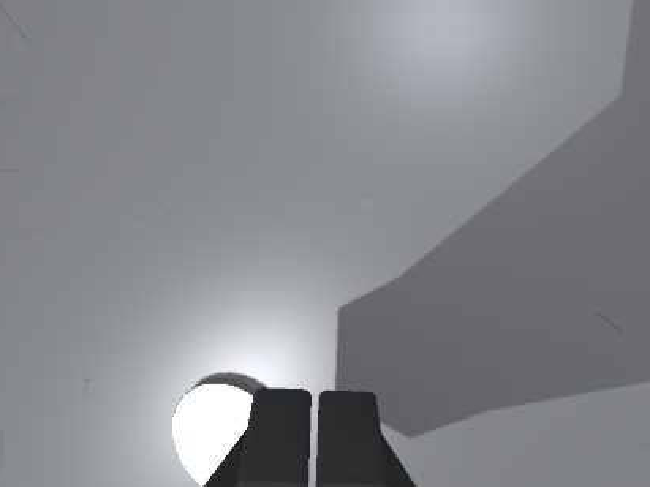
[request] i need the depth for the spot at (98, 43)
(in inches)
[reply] 4.3in
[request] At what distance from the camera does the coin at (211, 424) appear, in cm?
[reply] 11.8cm
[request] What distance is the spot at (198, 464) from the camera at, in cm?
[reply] 12.1cm
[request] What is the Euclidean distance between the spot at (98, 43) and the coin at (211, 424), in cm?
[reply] 6.4cm
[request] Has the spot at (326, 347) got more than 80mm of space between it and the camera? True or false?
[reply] true
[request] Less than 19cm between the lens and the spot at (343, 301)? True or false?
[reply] true
